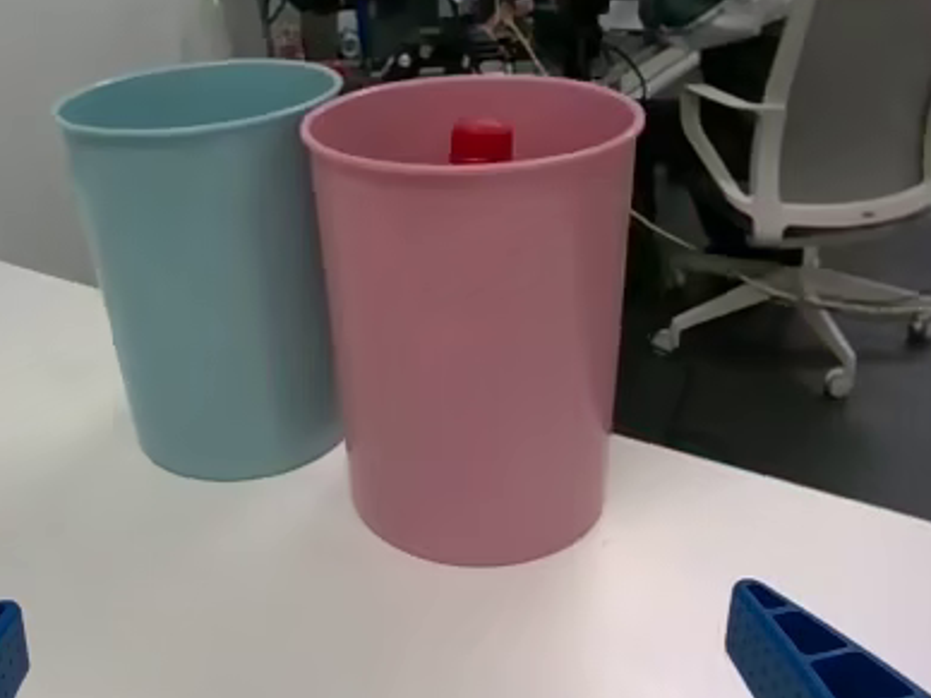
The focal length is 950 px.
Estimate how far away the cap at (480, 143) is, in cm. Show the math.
True size ≈ 3.1 cm
Edges: (449, 143), (512, 143)
Apparent size = 512 - 449 = 63 px
Distance from the camera = focal length × true size / apparent size = 950 × 3.1 / 63 = 46.7 cm
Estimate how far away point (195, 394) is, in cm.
55.2
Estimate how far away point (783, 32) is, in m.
1.869
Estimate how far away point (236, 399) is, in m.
0.552
